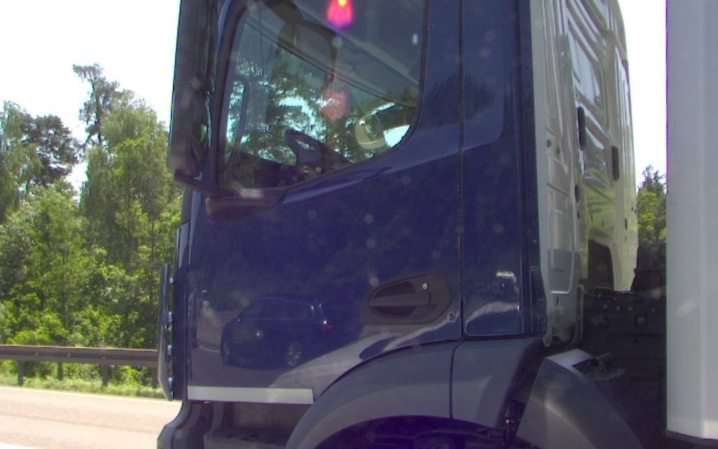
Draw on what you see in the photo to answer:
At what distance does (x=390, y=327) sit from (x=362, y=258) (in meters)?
0.23

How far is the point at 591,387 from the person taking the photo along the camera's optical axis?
2271 mm

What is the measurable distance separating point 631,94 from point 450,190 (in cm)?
157

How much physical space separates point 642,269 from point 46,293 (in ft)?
109

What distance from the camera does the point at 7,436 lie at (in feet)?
25.3

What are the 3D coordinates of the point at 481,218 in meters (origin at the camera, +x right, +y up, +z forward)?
(0.36, 0.01, 2.04)

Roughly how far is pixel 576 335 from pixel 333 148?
1.13 m

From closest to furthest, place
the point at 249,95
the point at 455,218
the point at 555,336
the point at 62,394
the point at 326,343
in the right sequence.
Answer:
1. the point at 555,336
2. the point at 455,218
3. the point at 326,343
4. the point at 249,95
5. the point at 62,394

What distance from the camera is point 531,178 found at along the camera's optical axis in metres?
1.99

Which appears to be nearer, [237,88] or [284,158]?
[237,88]

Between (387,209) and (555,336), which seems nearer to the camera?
(555,336)

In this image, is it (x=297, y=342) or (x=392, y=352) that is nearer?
(x=392, y=352)

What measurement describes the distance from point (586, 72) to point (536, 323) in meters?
0.74

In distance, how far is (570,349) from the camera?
6.21 ft

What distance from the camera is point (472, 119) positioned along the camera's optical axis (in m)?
2.12

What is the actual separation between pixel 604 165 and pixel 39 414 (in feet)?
30.8

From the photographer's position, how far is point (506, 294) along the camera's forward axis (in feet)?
6.42

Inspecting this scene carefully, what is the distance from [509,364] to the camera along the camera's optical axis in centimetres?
186

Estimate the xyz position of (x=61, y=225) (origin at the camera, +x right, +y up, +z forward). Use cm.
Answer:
(-1326, -4, 2995)

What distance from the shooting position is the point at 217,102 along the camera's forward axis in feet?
7.03

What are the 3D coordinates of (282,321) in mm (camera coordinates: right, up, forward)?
(-265, -325, 2361)

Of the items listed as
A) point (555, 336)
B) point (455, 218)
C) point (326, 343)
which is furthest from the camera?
point (326, 343)

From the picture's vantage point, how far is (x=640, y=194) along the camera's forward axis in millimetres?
3101
